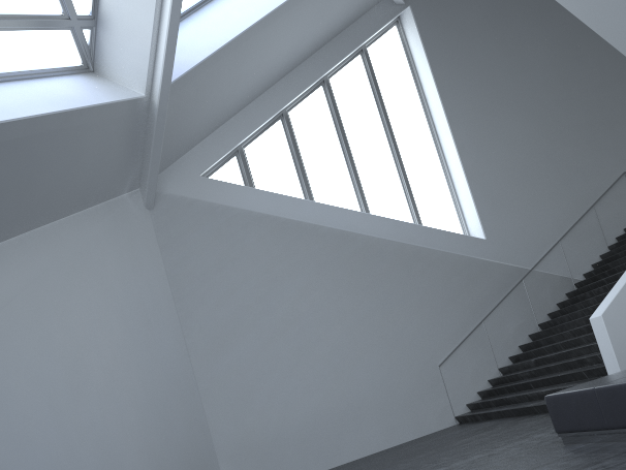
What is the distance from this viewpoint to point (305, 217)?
18.7m

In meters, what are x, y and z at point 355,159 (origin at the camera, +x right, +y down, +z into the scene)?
(0.97, -1.68, 20.50)

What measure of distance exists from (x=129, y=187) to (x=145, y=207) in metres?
0.56

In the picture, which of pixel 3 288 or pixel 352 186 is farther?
pixel 352 186

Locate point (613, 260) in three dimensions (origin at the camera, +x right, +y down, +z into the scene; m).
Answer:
(7.03, 0.60, 21.09)

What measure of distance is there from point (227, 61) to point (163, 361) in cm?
568

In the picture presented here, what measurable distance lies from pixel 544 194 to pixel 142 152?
10208 millimetres

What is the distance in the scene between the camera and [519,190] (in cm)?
2161

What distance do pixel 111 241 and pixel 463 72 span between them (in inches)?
403

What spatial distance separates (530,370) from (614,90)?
10157 millimetres

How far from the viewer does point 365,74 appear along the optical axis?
21333 millimetres

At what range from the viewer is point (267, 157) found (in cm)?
1947

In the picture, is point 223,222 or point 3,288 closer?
point 3,288

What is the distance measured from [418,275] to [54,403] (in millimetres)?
9131

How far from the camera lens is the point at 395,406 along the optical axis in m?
18.4

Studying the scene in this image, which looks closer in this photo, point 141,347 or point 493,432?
point 493,432

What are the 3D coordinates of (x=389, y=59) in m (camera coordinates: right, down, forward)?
(1.84, -4.17, 21.81)

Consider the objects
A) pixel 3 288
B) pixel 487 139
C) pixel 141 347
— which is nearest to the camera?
pixel 3 288

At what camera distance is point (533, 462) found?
9.31 metres

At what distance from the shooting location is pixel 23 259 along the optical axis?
13303mm

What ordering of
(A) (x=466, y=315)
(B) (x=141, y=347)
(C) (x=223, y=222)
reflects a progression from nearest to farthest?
1. (B) (x=141, y=347)
2. (C) (x=223, y=222)
3. (A) (x=466, y=315)

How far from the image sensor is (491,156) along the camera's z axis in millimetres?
21528

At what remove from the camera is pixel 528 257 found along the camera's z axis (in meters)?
21.1
